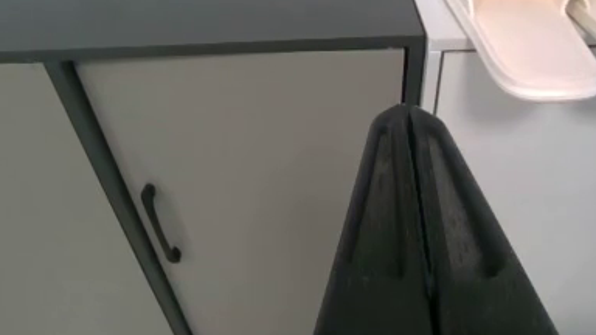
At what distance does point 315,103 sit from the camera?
0.121 metres

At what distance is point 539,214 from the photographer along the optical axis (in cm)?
14.4

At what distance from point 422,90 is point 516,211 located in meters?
0.055

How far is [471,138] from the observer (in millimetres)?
124

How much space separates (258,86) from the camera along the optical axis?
0.391ft

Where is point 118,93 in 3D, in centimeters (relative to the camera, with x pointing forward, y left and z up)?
(12.4, 4.1, 1.7)

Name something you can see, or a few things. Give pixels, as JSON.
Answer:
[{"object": "white slippers", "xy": [585, 6]}]

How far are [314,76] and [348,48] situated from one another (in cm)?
1.1

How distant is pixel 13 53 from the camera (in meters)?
0.117

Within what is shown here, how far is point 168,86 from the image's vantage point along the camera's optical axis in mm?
121

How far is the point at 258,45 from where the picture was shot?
0.112m

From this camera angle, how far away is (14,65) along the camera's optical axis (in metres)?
0.119

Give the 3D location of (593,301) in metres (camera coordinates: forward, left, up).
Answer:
(0.182, -0.112, -0.051)
